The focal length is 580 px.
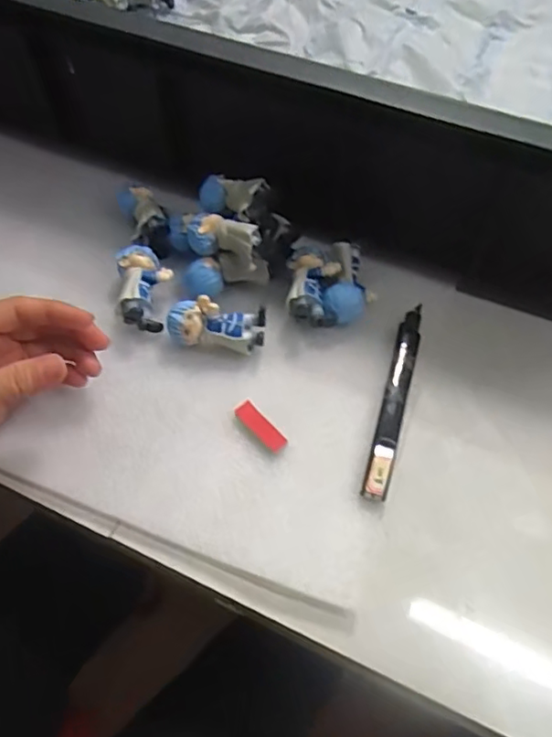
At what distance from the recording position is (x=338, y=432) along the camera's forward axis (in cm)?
35.0

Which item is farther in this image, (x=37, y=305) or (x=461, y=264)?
(x=461, y=264)

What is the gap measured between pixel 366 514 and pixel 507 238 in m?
0.200

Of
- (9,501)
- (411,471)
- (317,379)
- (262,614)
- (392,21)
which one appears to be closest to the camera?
(262,614)

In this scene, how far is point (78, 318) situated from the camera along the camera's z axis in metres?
0.330

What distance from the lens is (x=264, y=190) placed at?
0.379 meters

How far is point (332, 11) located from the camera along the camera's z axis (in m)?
0.472

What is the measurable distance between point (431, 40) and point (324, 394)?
11.52 inches

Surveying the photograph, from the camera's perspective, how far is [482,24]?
0.480 metres

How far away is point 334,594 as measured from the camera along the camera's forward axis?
0.298 m

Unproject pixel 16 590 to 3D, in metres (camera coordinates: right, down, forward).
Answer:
(-0.246, 0.211, 0.553)

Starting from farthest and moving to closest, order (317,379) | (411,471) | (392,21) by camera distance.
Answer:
(392,21) > (317,379) > (411,471)

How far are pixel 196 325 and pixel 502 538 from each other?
0.219 metres

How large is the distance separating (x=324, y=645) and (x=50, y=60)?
433 millimetres

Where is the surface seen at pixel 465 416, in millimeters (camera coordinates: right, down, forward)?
(118, 30, 359)

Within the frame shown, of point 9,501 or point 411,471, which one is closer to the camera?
point 411,471

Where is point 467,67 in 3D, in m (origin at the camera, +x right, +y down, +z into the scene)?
(0.144, -0.225, 0.438)

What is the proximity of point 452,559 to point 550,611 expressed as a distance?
0.180ft

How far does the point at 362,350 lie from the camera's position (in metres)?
0.382

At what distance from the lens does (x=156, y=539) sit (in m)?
0.318

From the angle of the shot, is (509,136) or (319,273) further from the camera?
(319,273)

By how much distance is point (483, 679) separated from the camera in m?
0.284
